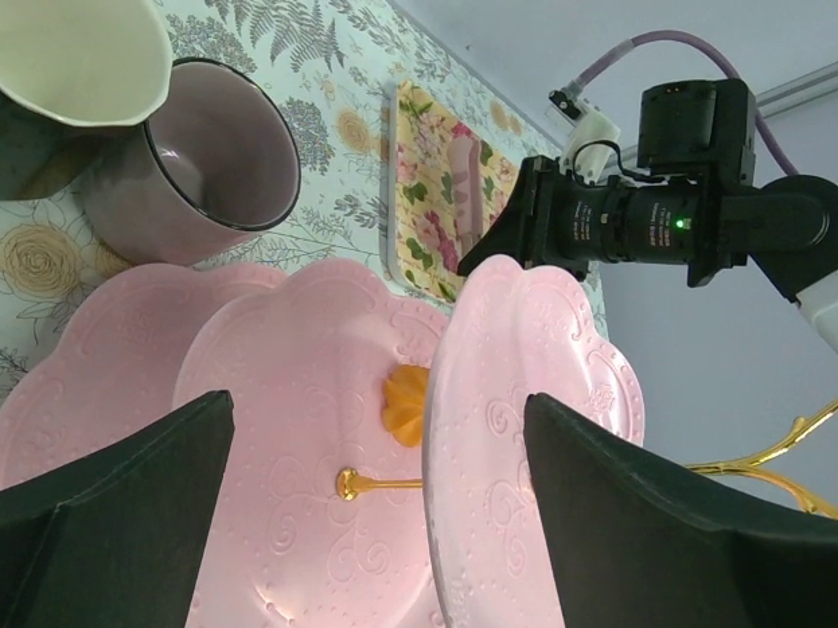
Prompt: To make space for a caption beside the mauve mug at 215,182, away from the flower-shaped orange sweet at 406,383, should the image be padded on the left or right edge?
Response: left

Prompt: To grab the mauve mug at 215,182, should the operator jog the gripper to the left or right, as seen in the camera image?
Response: left

